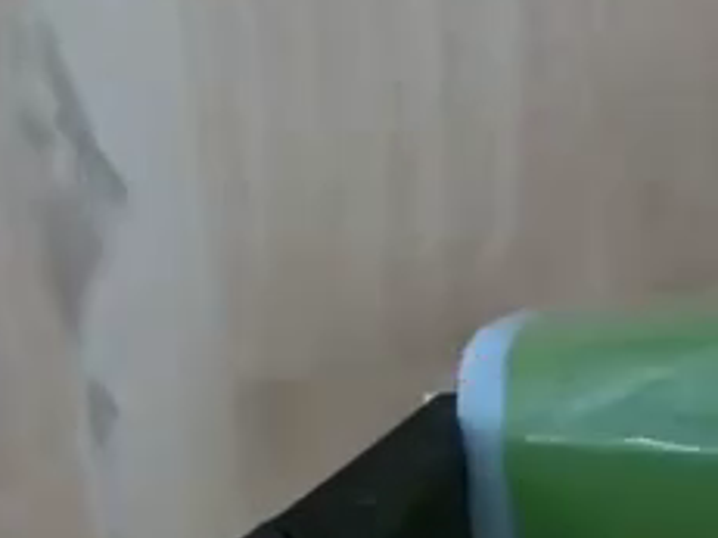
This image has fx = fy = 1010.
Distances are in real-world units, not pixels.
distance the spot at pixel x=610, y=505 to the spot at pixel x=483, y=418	1.4 cm
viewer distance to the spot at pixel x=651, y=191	10.8 cm
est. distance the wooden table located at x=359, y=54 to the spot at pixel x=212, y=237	2.7 cm
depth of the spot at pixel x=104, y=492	13.0 cm
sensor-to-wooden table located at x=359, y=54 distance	11.5 cm
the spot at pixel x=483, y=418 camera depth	9.1 cm
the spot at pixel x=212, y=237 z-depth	12.2 cm
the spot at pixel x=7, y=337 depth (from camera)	13.1 cm
